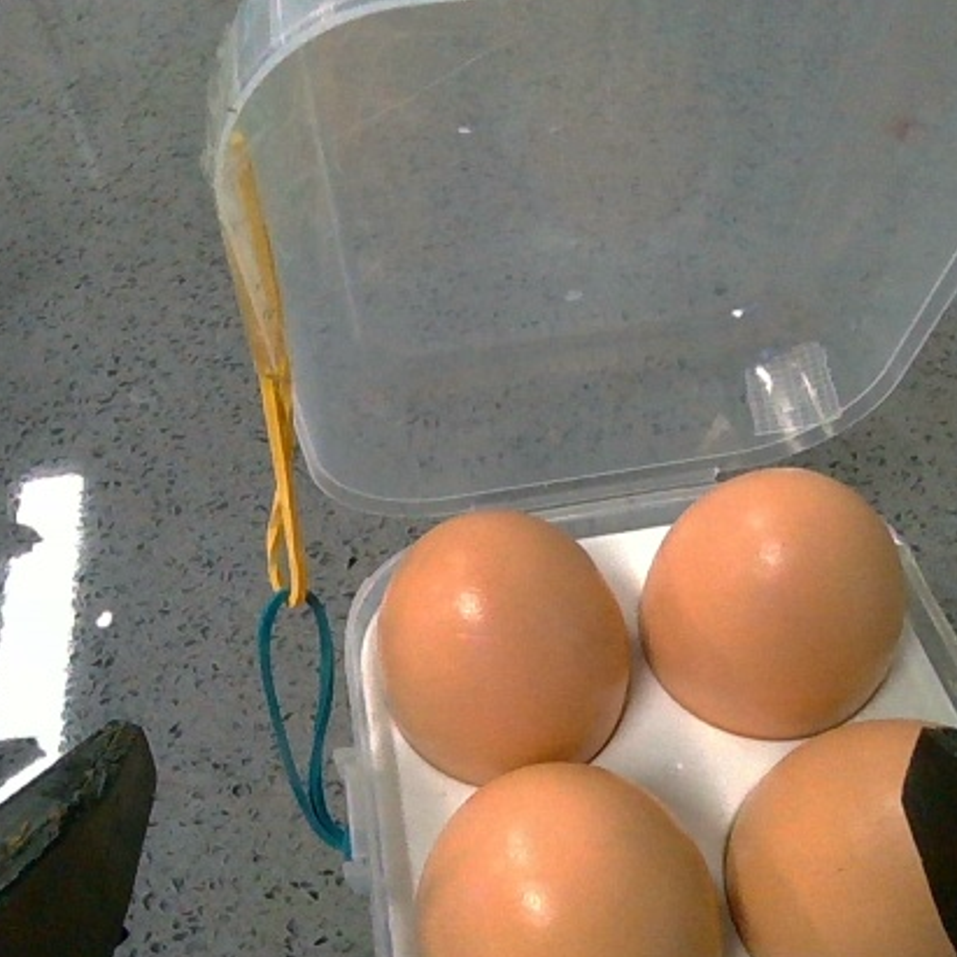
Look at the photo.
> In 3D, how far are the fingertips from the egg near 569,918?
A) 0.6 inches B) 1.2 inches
B)
